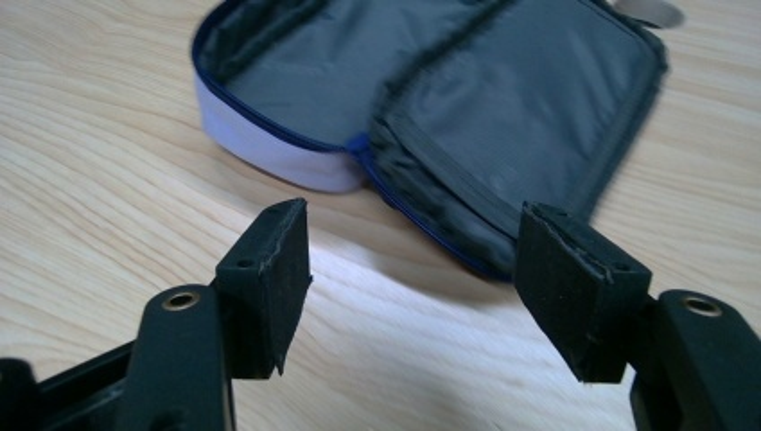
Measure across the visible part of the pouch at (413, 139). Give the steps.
Physical span ≈ 20.3 cm
Endpoints: (214, 139), (632, 139)
Span in pixels = 632 - 214 = 418 px
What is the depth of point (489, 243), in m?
0.148
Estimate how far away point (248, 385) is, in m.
0.141
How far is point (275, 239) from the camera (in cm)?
8.2
